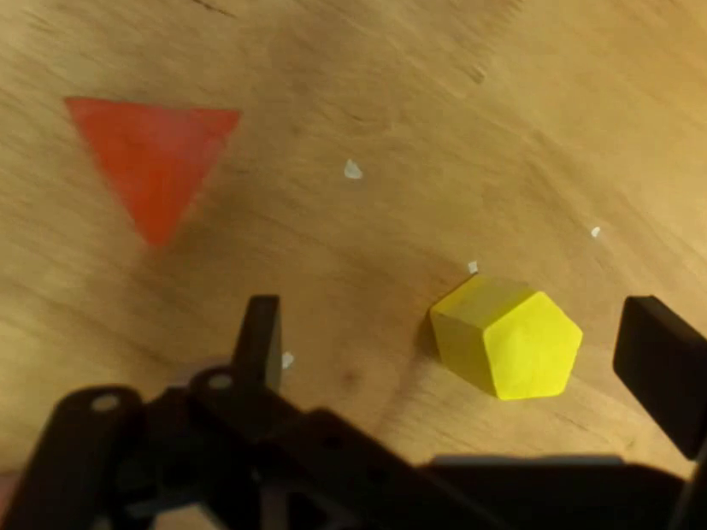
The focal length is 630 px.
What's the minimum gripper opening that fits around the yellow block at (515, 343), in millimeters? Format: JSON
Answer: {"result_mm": 54}
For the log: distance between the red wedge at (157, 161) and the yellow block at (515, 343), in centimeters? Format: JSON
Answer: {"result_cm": 13.6}
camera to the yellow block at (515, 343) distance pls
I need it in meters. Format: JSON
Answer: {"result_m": 0.215}
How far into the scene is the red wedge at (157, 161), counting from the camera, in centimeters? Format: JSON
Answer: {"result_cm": 20.9}
